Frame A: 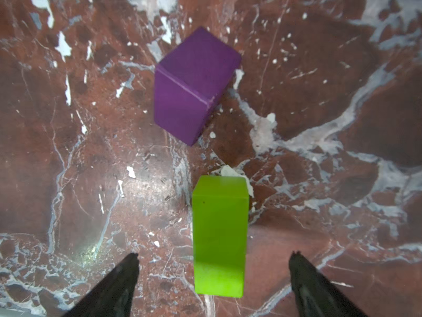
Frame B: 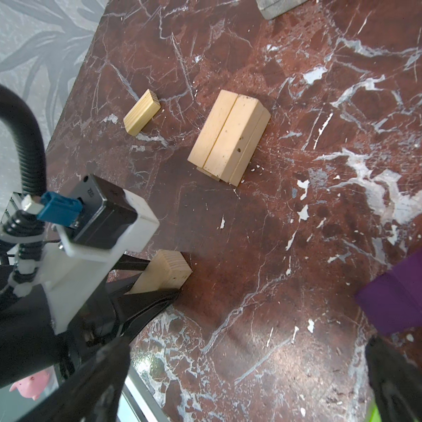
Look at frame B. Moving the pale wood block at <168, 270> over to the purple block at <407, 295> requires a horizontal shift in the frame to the right.
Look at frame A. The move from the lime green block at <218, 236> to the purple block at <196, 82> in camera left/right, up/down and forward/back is 0.011 m left, 0.072 m up and 0.015 m back.
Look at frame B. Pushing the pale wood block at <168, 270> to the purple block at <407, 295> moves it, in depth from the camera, closer
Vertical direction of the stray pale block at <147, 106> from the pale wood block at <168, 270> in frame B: up
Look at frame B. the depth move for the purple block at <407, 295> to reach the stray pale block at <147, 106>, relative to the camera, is farther
